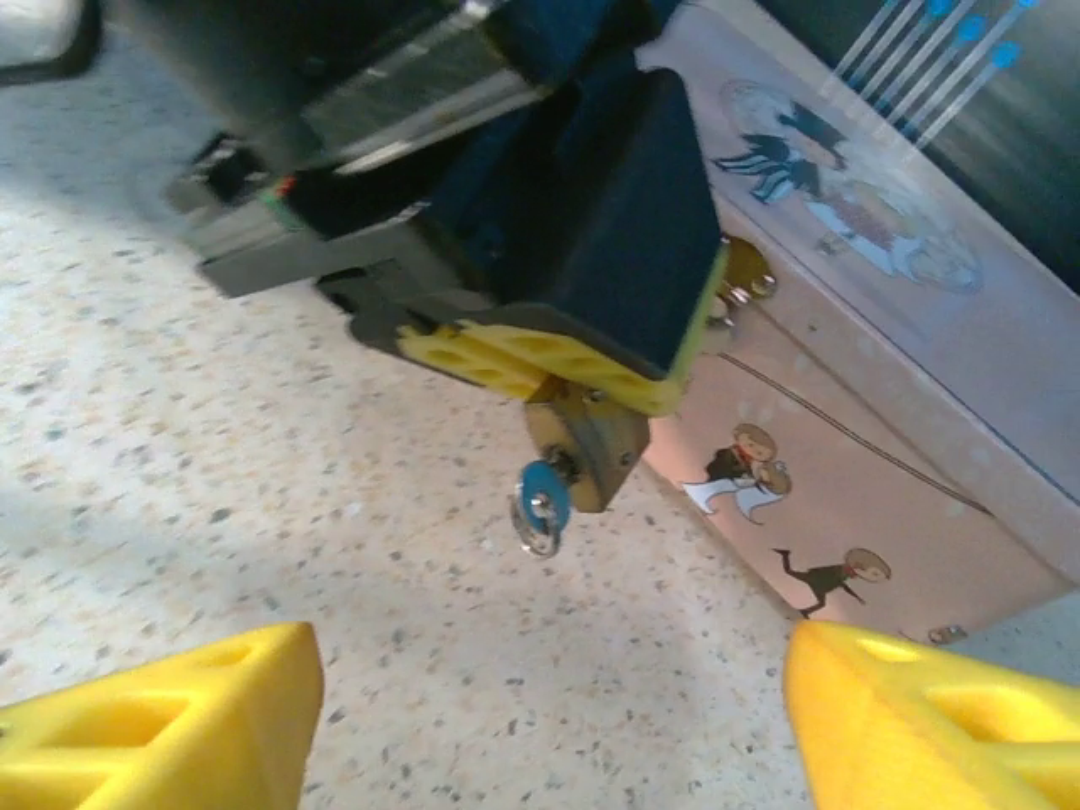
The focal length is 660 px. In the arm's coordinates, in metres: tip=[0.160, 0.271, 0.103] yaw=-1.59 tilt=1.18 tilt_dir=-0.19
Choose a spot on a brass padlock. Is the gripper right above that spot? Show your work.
Brass padlock: at (594, 448)
Spot straight below the gripper: (405, 779)
Offset right in the picture ≈ 0.015 m
Offset up in the picture ≈ 0.049 m
Picture right, in the arm's axes = (cos(yaw), sin(yaw)) = (cos(-1.59), sin(-1.59)) = (-0.019, -1.000)
Picture up, in the arm's axes = (-sin(yaw), cos(yaw)) = (1.000, -0.019)
Move = offset right × picture right + offset up × picture up = 0.015 × (-0.019, -1.000) + 0.049 × (1.000, -0.019) = (0.049, -0.016) m
Goal = tip + move = (0.160, 0.271) + (0.049, -0.016) = (0.209, 0.255) m
Length of the move = √(0.049² + (-0.016)²) = 0.052 m
Lined up (within 0.02 m)? 0.052 ≥ 0.02, so no
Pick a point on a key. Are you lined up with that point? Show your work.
Key: at (540, 495)
Spot straight below the gripper: (405, 779)
Offset right in the picture ≈ 0.006 m
Offset up in the picture ≈ 0.040 m
Picture right, in the arm's axes = (cos(yaw), sin(yaw)) = (cos(-1.59), sin(-1.59)) = (-0.019, -1.000)
Picture up, in the arm's axes = (-sin(yaw), cos(yaw)) = (1.000, -0.019)
Move = offset right × picture right + offset up × picture up = 0.006 × (-0.019, -1.000) + 0.040 × (1.000, -0.019) = (0.040, -0.007) m
Goal = tip + move = (0.160, 0.271) + (0.040, -0.007) = (0.200, 0.264) m
Length of the move = √(0.040² + (-0.007)²) = 0.041 m
Lined up (within 0.02 m)? 0.041 ≥ 0.02, so no
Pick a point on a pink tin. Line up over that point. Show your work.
Pink tin: at (880, 422)
Spot straight below the gripper: (405, 779)
Offset right in the picture ≈ 0.099 m
Offset up in the picture ≈ 0.077 m
Picture right, in the arm's axes = (cos(yaw), sin(yaw)) = (cos(-1.59), sin(-1.59)) = (-0.019, -1.000)
Picture up, in the arm's axes = (-sin(yaw), cos(yaw)) = (1.000, -0.019)
Move = offset right × picture right + offset up × picture up = 0.099 × (-0.019, -1.000) + 0.077 × (1.000, -0.019) = (0.075, -0.100) m
Goal = tip + move = (0.160, 0.271) + (0.075, -0.100) = (0.235, 0.171) m
Length of the move = √(0.075² + (-0.100)²) = 0.125 m
Lined up before the move (within 0.02 m)? 0.125 ≥ 0.02, so no
